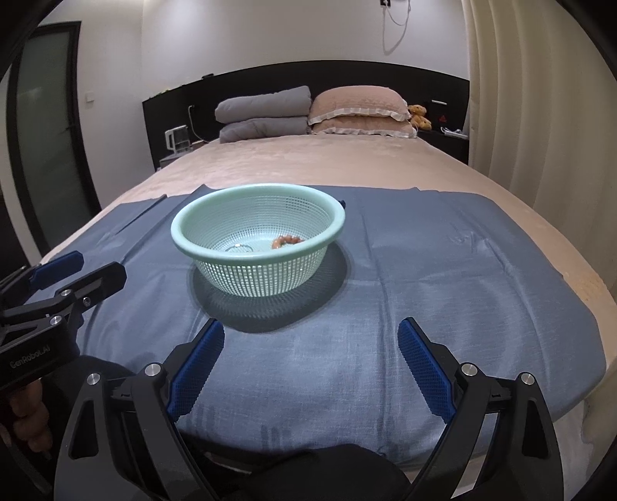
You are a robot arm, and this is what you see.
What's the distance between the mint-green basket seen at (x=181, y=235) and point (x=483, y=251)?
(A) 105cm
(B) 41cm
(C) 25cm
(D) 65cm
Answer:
(B) 41cm
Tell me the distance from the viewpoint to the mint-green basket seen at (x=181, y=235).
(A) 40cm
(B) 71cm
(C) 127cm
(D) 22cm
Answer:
(D) 22cm
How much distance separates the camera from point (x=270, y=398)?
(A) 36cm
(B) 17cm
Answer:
(B) 17cm
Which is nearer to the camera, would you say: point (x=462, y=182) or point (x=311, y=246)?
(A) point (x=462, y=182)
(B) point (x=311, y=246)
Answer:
(B) point (x=311, y=246)
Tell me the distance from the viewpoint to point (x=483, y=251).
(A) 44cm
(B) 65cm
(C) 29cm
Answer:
(C) 29cm
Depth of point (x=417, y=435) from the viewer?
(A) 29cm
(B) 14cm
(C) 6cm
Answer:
(B) 14cm
